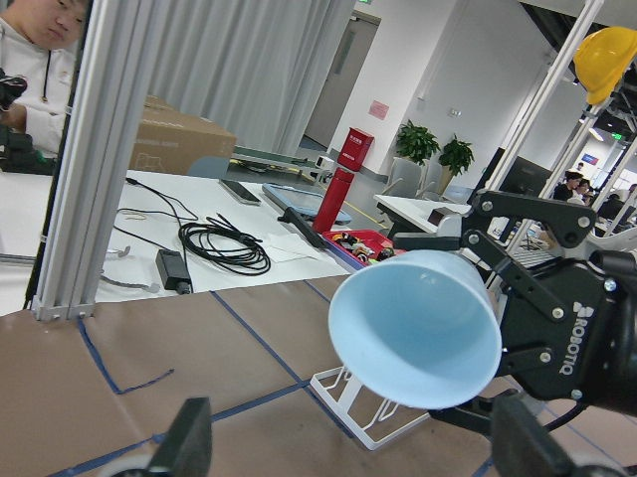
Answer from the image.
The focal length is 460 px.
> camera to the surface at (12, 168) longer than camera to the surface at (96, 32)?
yes
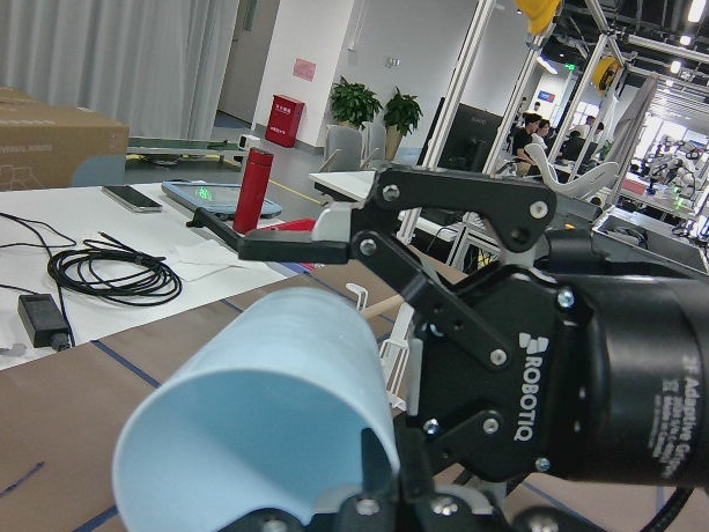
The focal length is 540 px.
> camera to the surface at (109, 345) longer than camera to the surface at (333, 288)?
no
